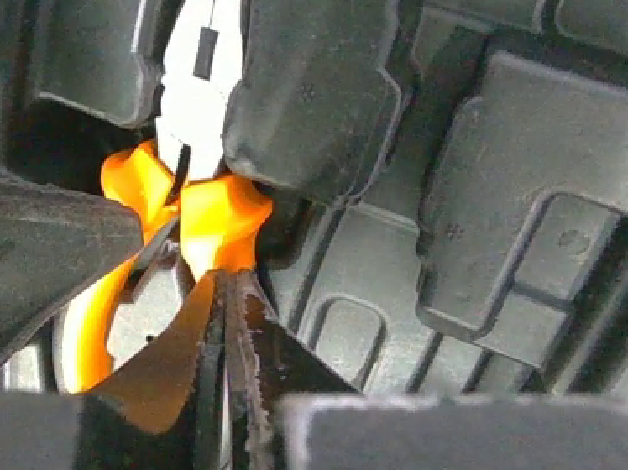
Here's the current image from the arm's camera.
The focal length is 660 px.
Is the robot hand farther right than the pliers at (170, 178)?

Yes.

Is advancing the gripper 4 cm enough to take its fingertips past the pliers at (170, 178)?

Yes.

